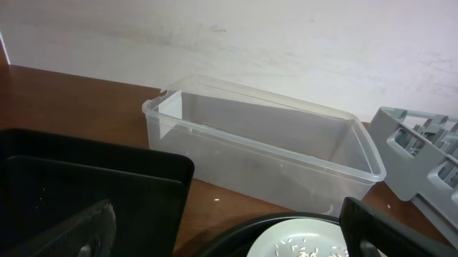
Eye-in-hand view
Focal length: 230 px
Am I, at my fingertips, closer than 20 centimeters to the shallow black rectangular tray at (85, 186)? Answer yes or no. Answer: No
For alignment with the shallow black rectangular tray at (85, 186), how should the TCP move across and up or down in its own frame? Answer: Left 18.4 centimeters / down 12.4 centimeters
